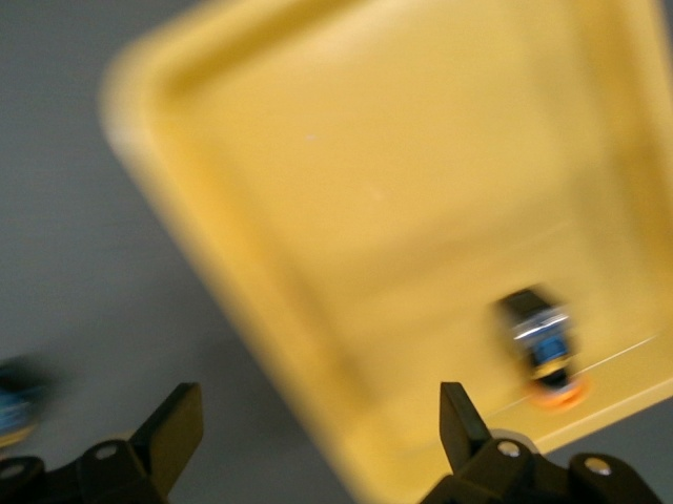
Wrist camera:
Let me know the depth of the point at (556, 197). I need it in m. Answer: 0.251 meters.
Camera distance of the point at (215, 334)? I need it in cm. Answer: 26.6 centimeters.
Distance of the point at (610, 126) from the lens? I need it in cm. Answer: 23.5 centimeters.
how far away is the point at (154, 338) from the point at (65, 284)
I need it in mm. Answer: 63 millimeters.
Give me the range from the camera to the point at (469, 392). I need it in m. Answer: 0.289 meters.
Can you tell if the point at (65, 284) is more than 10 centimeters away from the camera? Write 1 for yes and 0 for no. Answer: 1
